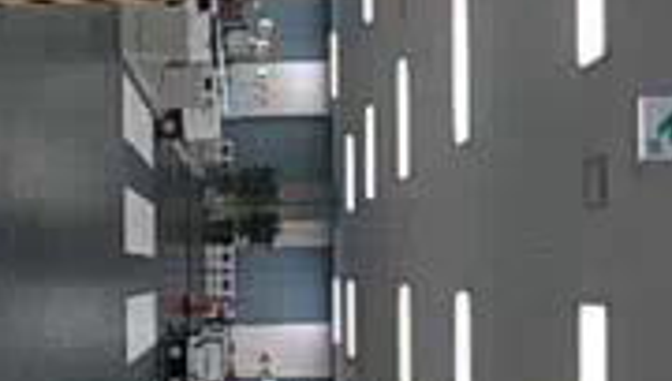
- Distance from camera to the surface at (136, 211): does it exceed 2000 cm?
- No.
